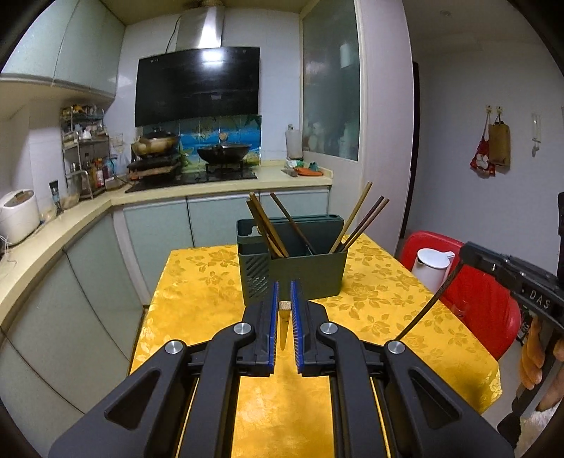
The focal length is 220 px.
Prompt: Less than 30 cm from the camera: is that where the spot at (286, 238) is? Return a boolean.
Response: false

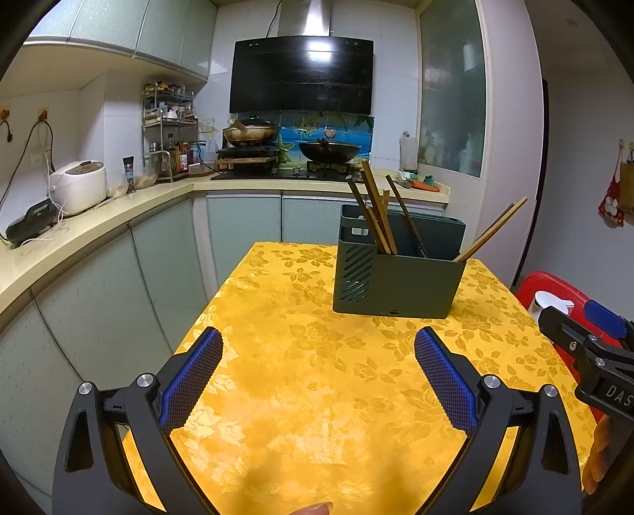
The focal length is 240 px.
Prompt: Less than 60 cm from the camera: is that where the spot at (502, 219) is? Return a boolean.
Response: true

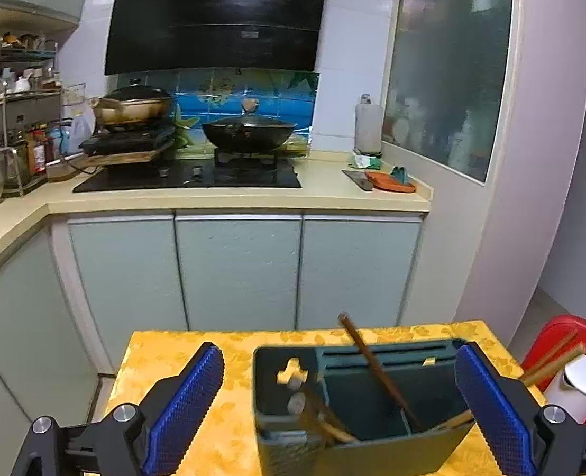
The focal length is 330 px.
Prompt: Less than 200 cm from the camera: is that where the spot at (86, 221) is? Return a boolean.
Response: true

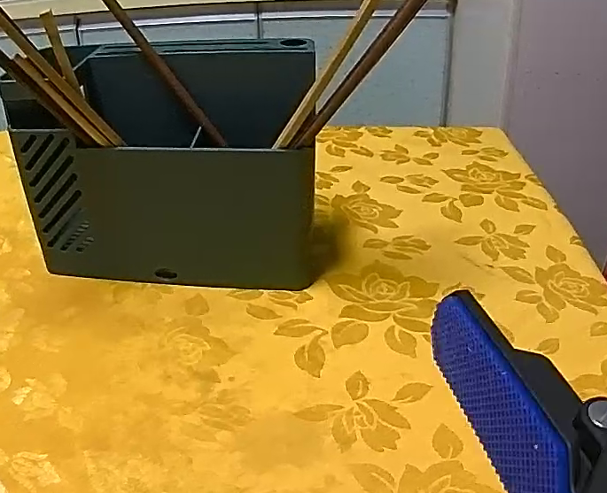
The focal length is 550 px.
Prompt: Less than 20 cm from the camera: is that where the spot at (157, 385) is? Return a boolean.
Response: false

